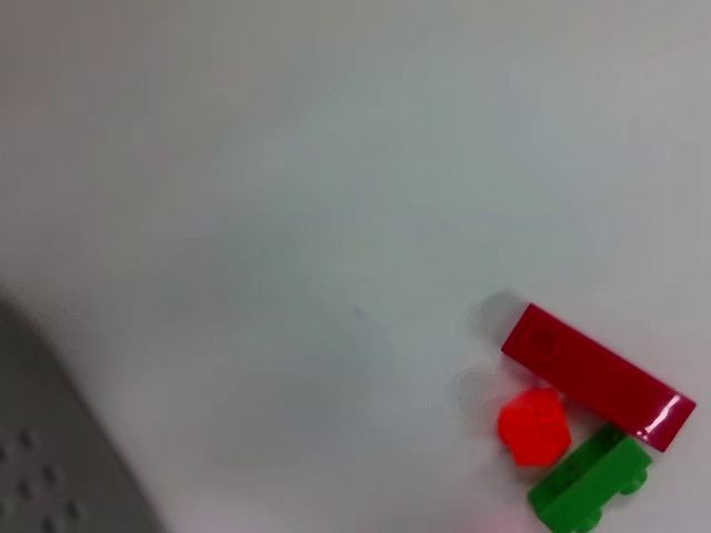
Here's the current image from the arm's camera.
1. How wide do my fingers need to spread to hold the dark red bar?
15 mm
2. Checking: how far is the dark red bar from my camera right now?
176 mm
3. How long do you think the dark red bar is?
48 mm
